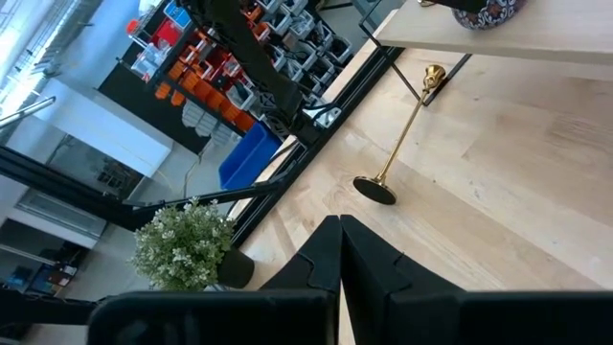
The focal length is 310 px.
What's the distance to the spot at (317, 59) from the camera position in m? ~2.325 meters.
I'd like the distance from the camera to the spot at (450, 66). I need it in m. ~0.527 meters.
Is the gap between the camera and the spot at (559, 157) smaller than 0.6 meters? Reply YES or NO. YES.
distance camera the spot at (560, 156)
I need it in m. ~0.324 meters.
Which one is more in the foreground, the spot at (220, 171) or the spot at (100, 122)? The spot at (220, 171).
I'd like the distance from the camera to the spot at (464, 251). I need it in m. ~0.346 meters.
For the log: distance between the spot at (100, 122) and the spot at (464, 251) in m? ~5.634 meters.
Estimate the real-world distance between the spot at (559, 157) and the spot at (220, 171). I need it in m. ~2.589 meters.
